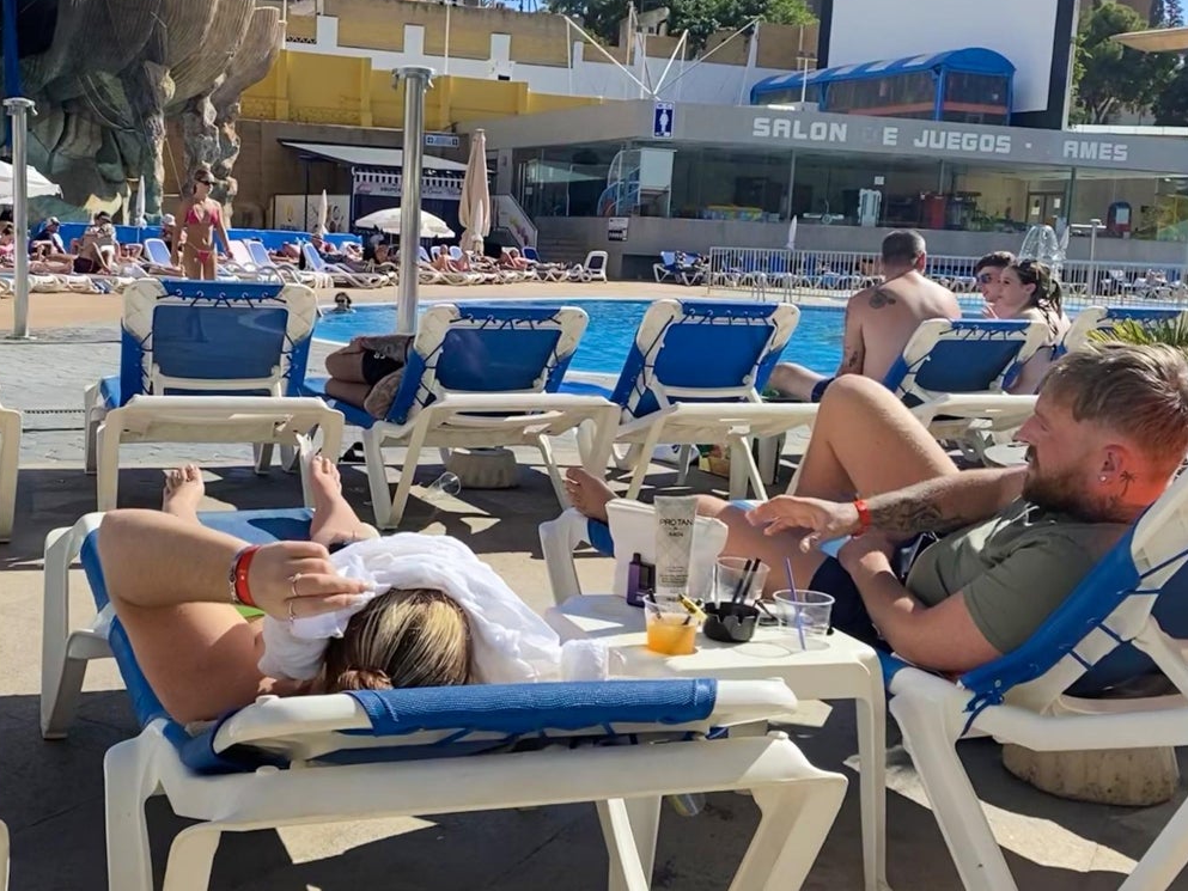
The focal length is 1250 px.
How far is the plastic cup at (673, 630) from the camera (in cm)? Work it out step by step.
Edge pixels: (683, 596), (683, 655)
Physical size ≈ 9.9 cm
Size in the image = 655 - 596 = 59 px
Depth = focal length × physical size / size in the image = 1250 × 9.9 / 59 = 209.7 cm
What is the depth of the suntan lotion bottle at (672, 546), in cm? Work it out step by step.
Edge pixels: (675, 495), (677, 598)
Physical size ≈ 18.7 cm
Size in the image = √((677 - 675)² + (598 - 495)²) = 103 px
Depth = focal length × physical size / size in the image = 1250 × 18.7 / 103 = 226.9 cm
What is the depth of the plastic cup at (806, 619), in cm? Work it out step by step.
Edge pixels: (803, 589), (803, 649)
Physical size ≈ 10.8 cm
Size in the image = 649 - 589 = 60 px
Depth = focal length × physical size / size in the image = 1250 × 10.8 / 60 = 225.0 cm
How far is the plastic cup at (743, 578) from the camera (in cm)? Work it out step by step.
Edge pixels: (713, 576), (767, 576)
Physical size ≈ 9.9 cm
Size in the image = 767 - 713 = 54 px
Depth = focal length × physical size / size in the image = 1250 × 9.9 / 54 = 229.2 cm
